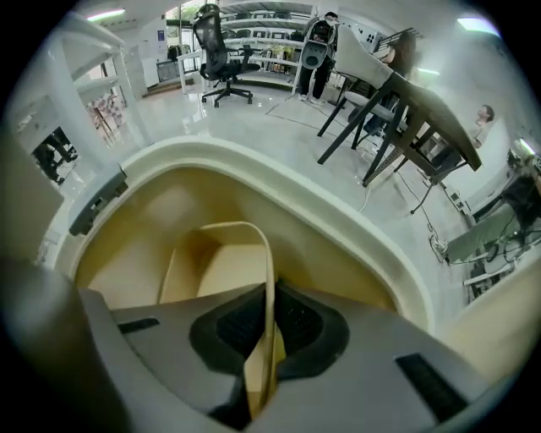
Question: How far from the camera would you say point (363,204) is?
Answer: 64.1cm.

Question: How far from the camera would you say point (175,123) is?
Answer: 85.8cm.

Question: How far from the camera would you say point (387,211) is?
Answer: 65.8cm.

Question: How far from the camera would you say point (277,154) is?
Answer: 72.6cm.

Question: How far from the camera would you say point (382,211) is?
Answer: 64.9cm.

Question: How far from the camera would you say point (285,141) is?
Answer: 81.8cm.

